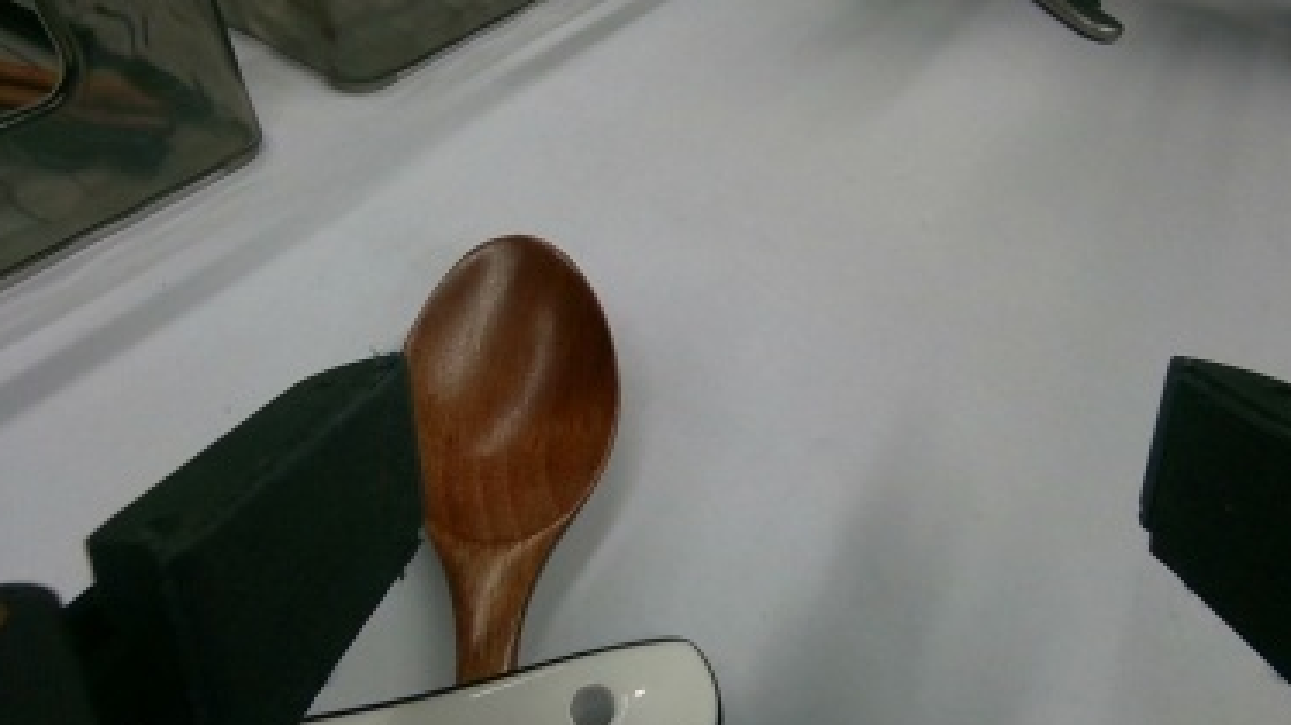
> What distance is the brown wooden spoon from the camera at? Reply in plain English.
Close to 0.145 m.
